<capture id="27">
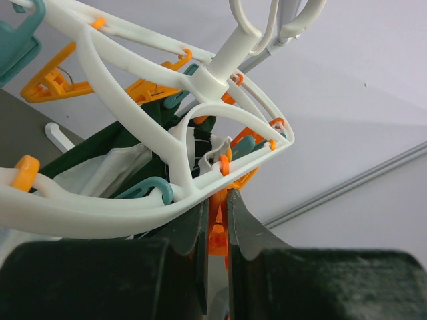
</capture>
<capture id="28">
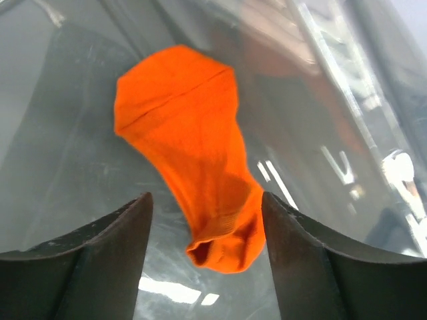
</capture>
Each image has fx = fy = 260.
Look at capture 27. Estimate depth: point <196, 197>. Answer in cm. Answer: Depth: 11.7 centimetres.
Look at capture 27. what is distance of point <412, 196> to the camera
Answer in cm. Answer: Close to 84.3 centimetres.
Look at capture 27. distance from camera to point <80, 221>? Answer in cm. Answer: 8.4 centimetres or so.
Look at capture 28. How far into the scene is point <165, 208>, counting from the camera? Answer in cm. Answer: The camera is 18.0 centimetres from point <165, 208>.
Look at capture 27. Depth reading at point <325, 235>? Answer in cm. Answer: It's 95.9 centimetres away.
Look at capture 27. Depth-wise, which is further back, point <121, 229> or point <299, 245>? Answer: Point <299, 245>, by depth.
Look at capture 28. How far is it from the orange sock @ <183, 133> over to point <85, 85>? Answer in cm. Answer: Roughly 6.7 centimetres.
